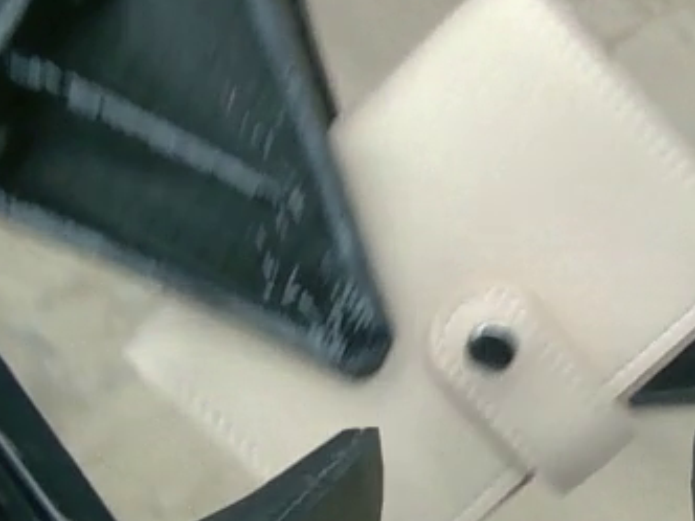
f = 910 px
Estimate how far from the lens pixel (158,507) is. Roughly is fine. Around 45 cm
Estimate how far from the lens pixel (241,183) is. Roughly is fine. Around 17 cm
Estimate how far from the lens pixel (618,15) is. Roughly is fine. Around 47 cm
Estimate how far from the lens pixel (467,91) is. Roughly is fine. Around 17 cm
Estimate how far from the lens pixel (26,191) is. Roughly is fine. Around 17 cm
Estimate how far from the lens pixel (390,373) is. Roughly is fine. Around 18 cm
